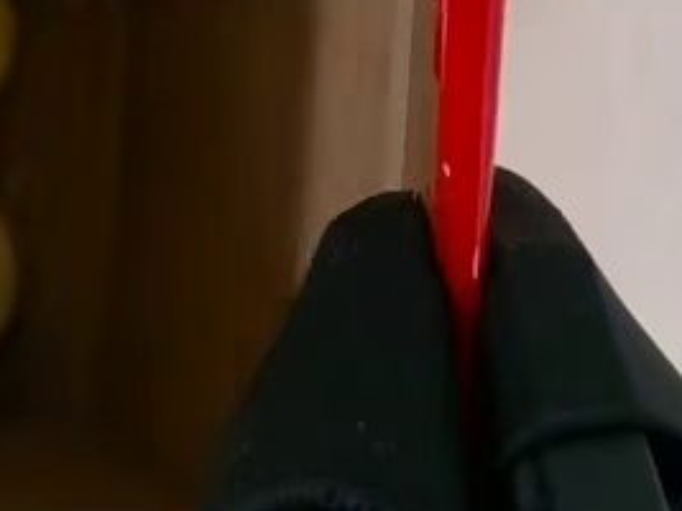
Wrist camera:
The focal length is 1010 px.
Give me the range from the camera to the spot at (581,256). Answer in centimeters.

7.2 cm

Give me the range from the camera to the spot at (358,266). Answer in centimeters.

7.2 cm

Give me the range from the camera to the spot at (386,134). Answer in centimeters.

12.8 cm

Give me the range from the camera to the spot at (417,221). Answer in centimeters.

7.8 cm

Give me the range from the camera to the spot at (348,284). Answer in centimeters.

7.1 cm

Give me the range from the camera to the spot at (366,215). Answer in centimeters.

7.8 cm

